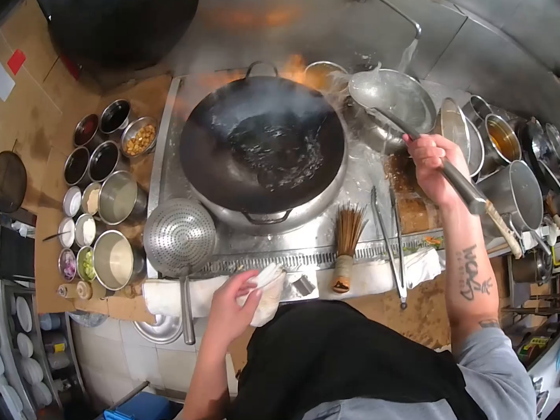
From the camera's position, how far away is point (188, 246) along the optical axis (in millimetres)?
718

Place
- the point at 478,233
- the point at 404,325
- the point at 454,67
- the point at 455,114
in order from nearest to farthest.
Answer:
the point at 478,233
the point at 455,114
the point at 454,67
the point at 404,325

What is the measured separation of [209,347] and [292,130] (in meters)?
0.60

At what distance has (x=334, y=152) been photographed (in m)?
0.62

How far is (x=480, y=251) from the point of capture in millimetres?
273

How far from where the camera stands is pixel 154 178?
0.74 m

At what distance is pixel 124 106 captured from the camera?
0.75 meters

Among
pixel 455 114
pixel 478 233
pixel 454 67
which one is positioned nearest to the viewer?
pixel 478 233

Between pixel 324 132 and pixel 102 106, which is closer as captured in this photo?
pixel 324 132

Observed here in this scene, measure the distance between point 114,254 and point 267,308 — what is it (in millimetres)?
528

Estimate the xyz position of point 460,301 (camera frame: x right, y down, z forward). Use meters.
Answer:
(0.286, 0.151, 0.287)

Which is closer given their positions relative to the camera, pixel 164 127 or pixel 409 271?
pixel 409 271

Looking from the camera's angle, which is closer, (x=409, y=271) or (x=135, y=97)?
(x=409, y=271)

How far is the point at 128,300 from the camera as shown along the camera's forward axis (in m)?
0.63

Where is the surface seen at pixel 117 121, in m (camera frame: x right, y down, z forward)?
(-0.618, -0.320, 0.708)

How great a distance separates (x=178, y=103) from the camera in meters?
0.83

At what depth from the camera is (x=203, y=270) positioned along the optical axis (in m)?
0.73

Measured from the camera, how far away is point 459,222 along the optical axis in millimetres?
285

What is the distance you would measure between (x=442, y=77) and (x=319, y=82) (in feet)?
2.33

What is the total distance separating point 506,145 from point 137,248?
1455 millimetres

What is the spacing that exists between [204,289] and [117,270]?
0.32m

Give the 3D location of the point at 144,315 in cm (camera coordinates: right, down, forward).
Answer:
(-46.9, 35.3, 66.5)

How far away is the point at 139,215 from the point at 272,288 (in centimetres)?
46.7
